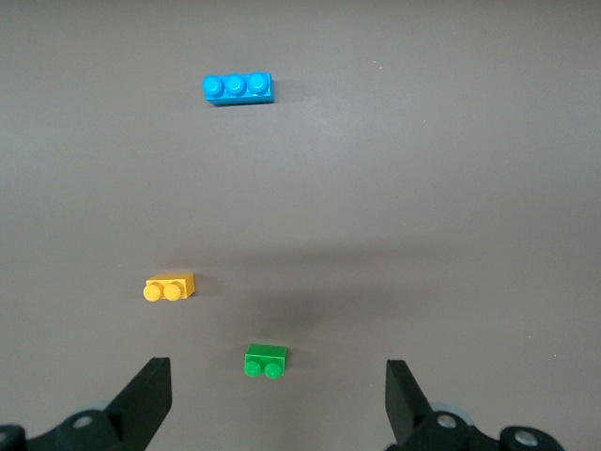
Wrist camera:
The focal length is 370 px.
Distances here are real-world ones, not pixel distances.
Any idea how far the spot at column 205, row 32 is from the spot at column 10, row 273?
0.508 m

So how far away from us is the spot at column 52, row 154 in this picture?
0.572 m

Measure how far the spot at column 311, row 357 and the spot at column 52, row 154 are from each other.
0.530 m

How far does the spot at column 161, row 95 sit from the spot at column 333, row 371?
0.519 m

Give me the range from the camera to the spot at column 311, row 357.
0.605 m

